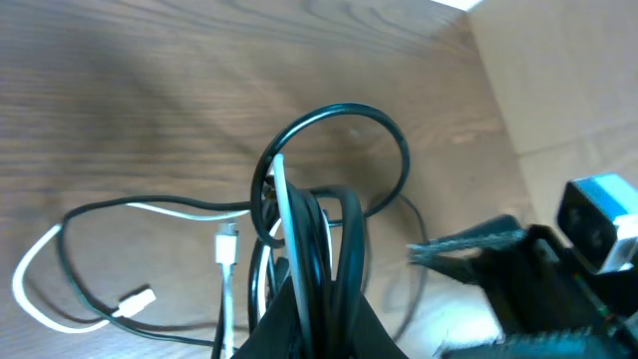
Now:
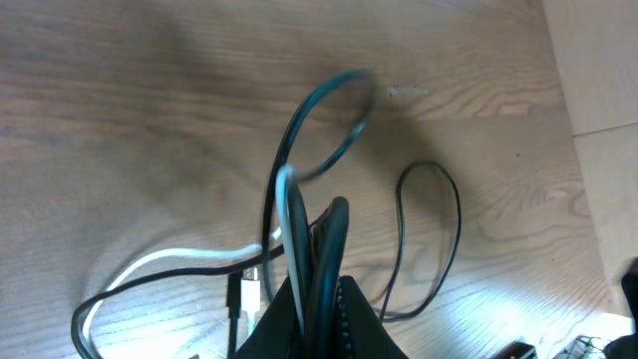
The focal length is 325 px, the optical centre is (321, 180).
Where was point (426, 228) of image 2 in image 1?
[394, 258]
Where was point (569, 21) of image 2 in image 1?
[500, 57]
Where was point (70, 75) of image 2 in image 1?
[46, 146]
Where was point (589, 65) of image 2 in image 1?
[521, 94]
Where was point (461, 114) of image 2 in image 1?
[416, 147]
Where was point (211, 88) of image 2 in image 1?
[185, 146]
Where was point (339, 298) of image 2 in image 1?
on the gripper
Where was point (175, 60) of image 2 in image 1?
[149, 123]
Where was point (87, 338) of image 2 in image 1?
out of view
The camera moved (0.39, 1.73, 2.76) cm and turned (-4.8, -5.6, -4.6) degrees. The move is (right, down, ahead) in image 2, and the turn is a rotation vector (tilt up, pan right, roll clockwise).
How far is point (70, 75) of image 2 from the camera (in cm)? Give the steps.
In image 1: (46, 146)
Lens distortion: small
With the camera's turn undone = (46, 146) rotated by (4.8, 5.6, 4.6) degrees = (97, 102)
Shift in x = 97 − 70 = 27 px
Pixels from centre = 97 − 321 = -224 px
Depth = (focal length × move right − pixels from centre × move ahead) ÷ shift = (325 × 0.39 − (-224) × 2.76) ÷ 27 = (126.75 − (-618.24)) ÷ 27 = 744.99 ÷ 27 = 27.6 cm
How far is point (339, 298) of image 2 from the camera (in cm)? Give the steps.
In image 1: it moves with the camera, so can't triangulate
Depth by eye ≈ 7.9 cm
